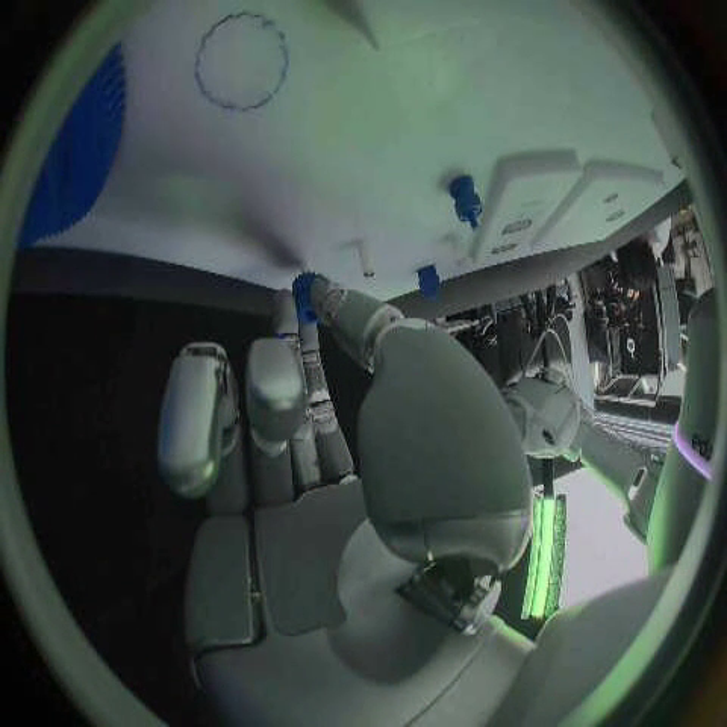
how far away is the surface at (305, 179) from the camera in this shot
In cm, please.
7 centimetres from the camera.
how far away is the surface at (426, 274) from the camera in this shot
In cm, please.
18 centimetres from the camera.
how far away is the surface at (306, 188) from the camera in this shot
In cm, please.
7 centimetres from the camera.
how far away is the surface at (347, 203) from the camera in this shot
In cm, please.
9 centimetres from the camera.
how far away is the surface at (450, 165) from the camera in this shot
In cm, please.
7 centimetres from the camera.
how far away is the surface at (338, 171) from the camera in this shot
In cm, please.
7 centimetres from the camera.
